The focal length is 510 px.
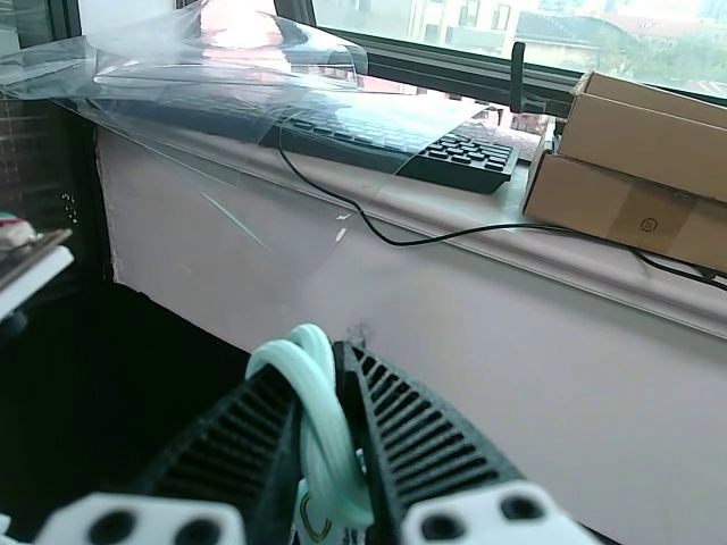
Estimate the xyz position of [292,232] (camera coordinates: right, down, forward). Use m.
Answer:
(-0.066, -0.033, 0.495)

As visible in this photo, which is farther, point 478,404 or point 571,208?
point 478,404

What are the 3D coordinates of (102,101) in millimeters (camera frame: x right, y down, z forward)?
(-238, -152, 478)

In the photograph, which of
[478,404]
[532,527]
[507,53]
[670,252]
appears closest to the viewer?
[532,527]

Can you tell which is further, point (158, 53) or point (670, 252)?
point (158, 53)

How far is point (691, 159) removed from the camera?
1.048 ft

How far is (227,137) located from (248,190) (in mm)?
52

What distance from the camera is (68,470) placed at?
48.8 cm

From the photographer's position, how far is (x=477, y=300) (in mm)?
436

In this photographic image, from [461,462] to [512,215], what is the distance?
1.098 feet

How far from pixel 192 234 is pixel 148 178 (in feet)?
0.244

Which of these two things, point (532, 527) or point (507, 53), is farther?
point (507, 53)

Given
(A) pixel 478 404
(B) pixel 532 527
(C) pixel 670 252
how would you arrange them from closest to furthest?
(B) pixel 532 527 < (C) pixel 670 252 < (A) pixel 478 404

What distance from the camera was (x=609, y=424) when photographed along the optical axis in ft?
1.409

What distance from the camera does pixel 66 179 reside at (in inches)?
22.24

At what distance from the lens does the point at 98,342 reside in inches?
23.96

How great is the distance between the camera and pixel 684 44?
0.663 meters

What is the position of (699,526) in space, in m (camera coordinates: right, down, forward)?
(0.282, 0.217, 0.426)

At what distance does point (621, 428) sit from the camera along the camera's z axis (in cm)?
42.5

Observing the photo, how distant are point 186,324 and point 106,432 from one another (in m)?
0.158

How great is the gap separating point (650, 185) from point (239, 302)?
1.345ft

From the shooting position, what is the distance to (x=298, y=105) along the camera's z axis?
1.615ft

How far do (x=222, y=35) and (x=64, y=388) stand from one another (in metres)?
0.426
